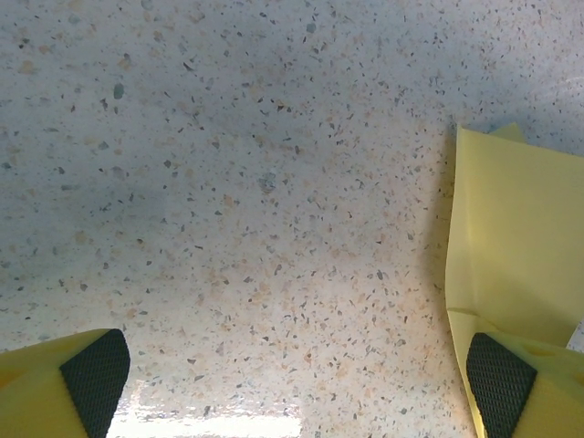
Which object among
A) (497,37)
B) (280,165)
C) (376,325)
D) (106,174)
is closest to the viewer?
(106,174)

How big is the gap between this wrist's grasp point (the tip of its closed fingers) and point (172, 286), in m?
0.062

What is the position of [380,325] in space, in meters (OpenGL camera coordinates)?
(0.043, -0.053, -0.175)

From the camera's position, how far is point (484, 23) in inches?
7.94

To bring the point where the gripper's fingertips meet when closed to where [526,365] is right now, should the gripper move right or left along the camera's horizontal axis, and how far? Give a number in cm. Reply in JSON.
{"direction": "right", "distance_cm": 4.6}

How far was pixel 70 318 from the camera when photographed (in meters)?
0.119

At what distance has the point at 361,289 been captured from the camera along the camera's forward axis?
170mm

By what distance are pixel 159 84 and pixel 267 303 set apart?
95 mm

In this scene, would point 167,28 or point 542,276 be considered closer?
point 167,28

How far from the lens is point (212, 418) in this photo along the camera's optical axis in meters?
0.141

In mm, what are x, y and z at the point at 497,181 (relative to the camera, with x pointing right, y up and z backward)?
(110, 20, -189)

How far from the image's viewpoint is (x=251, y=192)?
0.477ft

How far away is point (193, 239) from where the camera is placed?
0.136m

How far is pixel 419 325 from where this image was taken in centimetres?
18.6

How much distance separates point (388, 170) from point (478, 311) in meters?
0.096

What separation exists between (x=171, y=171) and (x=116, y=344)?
0.066m

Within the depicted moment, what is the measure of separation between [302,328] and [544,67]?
226 millimetres

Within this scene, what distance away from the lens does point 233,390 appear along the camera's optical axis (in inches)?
5.67

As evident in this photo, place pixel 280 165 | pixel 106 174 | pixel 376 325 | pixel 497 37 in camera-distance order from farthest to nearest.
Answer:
pixel 497 37
pixel 376 325
pixel 280 165
pixel 106 174

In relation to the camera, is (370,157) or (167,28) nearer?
(167,28)

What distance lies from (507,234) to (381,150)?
85 mm

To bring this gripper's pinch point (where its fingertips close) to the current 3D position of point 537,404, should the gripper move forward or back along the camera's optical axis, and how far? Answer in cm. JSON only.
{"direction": "back", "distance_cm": 2.5}

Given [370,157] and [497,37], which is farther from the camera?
[497,37]

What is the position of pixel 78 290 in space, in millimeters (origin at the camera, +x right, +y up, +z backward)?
(-73, -25, -120)

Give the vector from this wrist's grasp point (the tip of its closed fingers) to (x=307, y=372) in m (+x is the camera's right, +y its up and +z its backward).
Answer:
(0.006, -0.035, -0.065)

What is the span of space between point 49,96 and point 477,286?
214mm

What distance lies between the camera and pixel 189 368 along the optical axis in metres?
0.136
